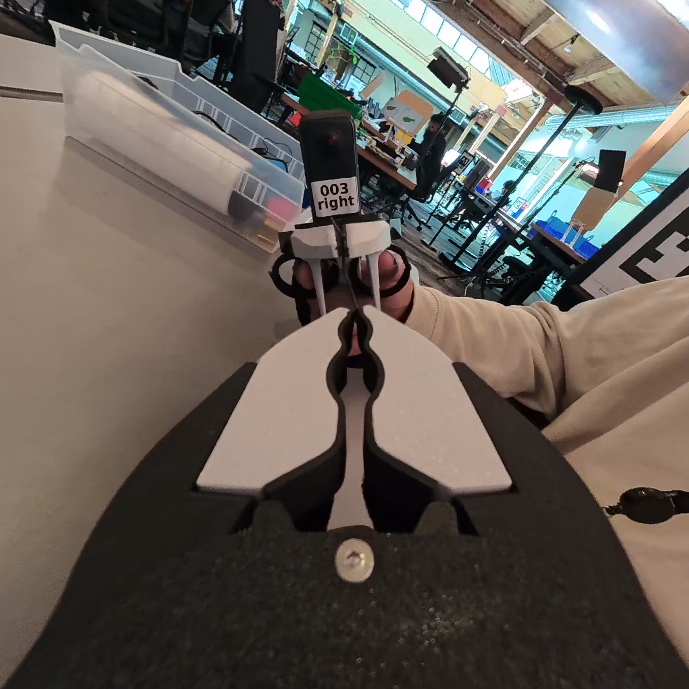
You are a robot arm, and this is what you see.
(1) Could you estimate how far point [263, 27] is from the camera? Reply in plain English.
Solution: Point [263, 27] is at a depth of 1.73 metres.
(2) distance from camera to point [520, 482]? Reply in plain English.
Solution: The camera depth at point [520, 482] is 0.06 metres.
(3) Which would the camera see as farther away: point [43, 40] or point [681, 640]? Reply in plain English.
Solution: As for point [43, 40] and point [681, 640], the farther away is point [43, 40].
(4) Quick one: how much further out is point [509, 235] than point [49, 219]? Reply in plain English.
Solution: Along the optical axis, point [509, 235] is offset behind point [49, 219] by 2.72 metres.
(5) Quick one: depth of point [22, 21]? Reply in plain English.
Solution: The z-distance from the camera to point [22, 21] is 2.44 metres.
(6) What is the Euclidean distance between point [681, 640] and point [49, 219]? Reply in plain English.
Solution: The distance separating point [681, 640] and point [49, 219] is roughly 0.56 metres.
